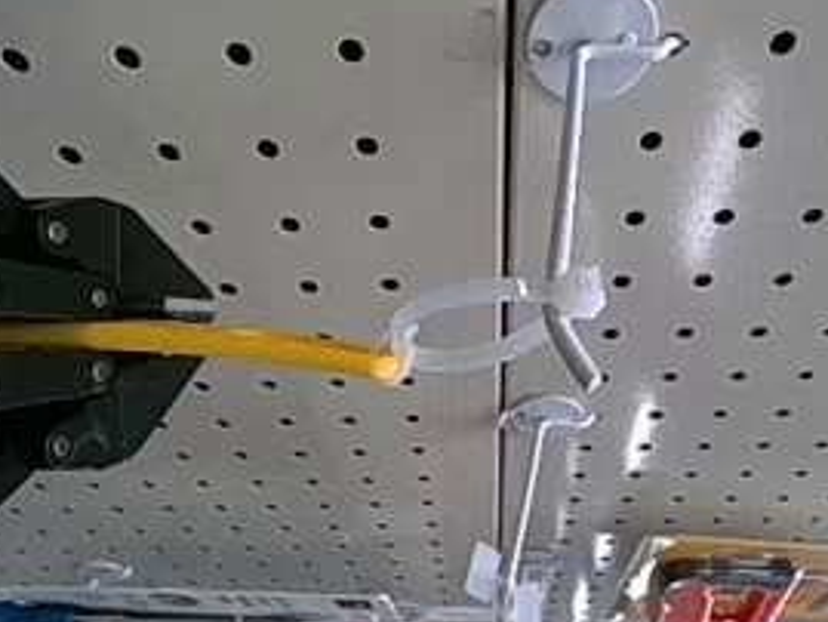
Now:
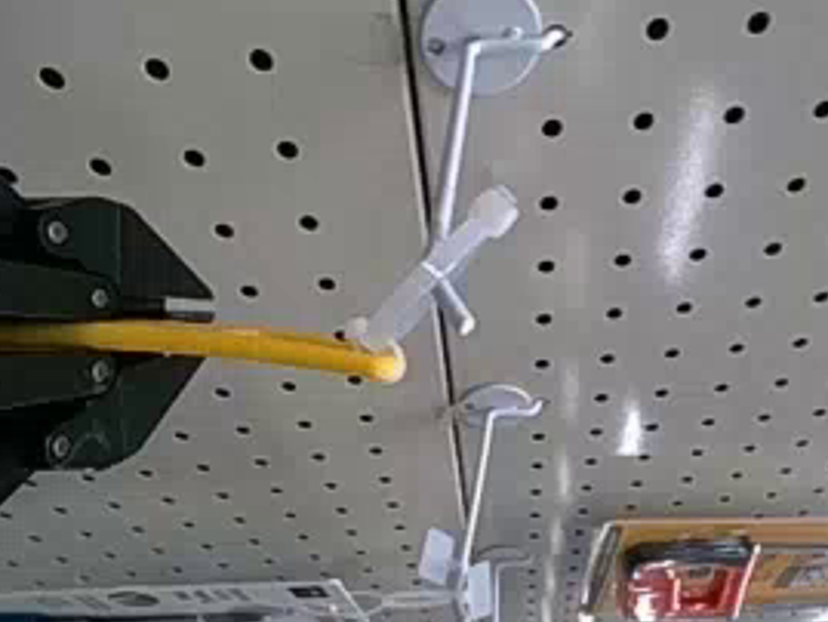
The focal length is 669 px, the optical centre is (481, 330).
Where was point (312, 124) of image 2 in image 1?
[396, 121]
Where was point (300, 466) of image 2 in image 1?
[339, 460]
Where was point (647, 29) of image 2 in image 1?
[772, 42]
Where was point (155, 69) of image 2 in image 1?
[237, 54]
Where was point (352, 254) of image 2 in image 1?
[421, 255]
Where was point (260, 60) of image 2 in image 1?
[350, 50]
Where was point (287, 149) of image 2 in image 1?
[367, 145]
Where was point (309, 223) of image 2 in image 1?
[379, 222]
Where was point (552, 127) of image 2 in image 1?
[651, 140]
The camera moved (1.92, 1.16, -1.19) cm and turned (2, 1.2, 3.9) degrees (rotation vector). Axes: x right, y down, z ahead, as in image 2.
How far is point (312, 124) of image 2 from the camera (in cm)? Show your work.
Same point in image 1: (396, 121)
Lens distortion: small
Without the rotation = (396, 121) rotated by (-2, -1.2, -3.9) degrees = (370, 152)
Shift in x = 370 - 312 = 58 px
Pixels from centre = 370 - 481 = -111 px
Depth = (focal length * move right - pixels from centre * move ahead) / shift = (669 * 1.92 - (-111) * (-1.19)) / 58 = (1284.48 - 132.09) / 58 = 1152.39 / 58 = 19.9 cm
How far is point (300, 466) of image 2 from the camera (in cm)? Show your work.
Same point in image 1: (339, 460)
Lens distortion: small
Without the rotation = (339, 460) rotated by (-2, -1.2, -3.9) degrees = (333, 495)
Shift in x = 333 - 300 = 33 px
Pixels from centre = 333 - 481 = -148 px
Depth = (focal length * move right - pixels from centre * move ahead) / shift = (669 * 1.92 - (-148) * (-1.19)) / 33 = (1284.48 - 176.12) / 33 = 1108.36 / 33 = 33.6 cm
